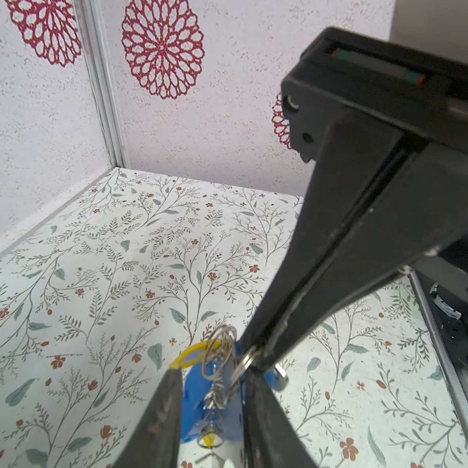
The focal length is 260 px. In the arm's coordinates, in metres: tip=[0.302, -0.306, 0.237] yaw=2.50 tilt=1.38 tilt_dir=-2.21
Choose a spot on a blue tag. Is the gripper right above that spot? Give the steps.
Blue tag: at (193, 397)
Going straight down, the gripper lands at: (211, 383)
Gap right in the image ~ -0.005 m
Gap up in the image ~ -0.009 m
Image right, in the arm's axes = (cos(yaw), sin(yaw)) = (cos(2.50), sin(2.50)) = (-0.801, 0.598)
Image up, in the arm's axes = (-sin(yaw), cos(yaw)) = (-0.598, -0.801)
Move = gap right * image right + gap up * image up = -0.005 * (-0.801, 0.598) + (-0.009) * (-0.598, -0.801) = (0.009, 0.004) m
New position = tip + move = (0.302, -0.306) + (0.009, 0.004) = (0.311, -0.302) m
Length of the move = sqrt(0.009**2 + 0.004**2) = 0.010 m
Lined up (within 0.02 m)? 0.010 < 0.02, so yes
